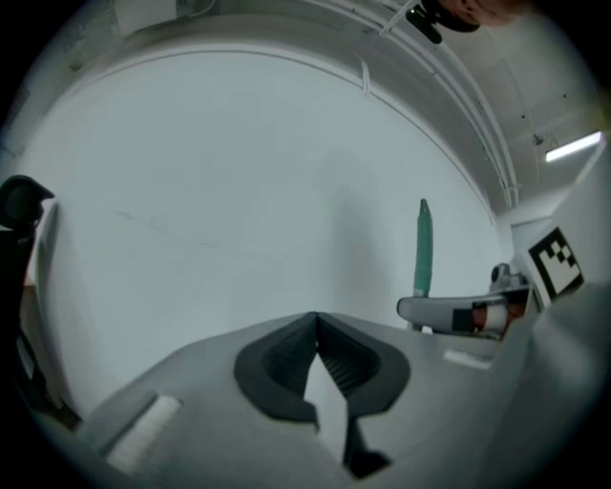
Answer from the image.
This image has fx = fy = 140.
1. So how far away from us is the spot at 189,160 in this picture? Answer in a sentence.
The picture puts the spot at 189,160 at a depth of 267 mm.
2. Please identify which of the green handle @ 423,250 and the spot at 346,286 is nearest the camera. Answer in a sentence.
The green handle @ 423,250 and the spot at 346,286 differ in depth, and the closer of them is the green handle @ 423,250.
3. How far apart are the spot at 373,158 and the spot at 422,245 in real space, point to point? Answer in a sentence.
Between the spot at 373,158 and the spot at 422,245, the distance is 441 mm.
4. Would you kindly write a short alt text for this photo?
Fisheye view from a gripper facing a plain white surface, with a green object off to the right.
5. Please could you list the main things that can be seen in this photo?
In view are dark gripper fingers, a white surface, a slim green object, a grey and black device, a black-and-white square marker, a bright strip light and part of a person at the top.
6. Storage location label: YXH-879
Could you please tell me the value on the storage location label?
YXH-879
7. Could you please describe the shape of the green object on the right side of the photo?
It is long and slim, with a narrowed tip at its upper end.
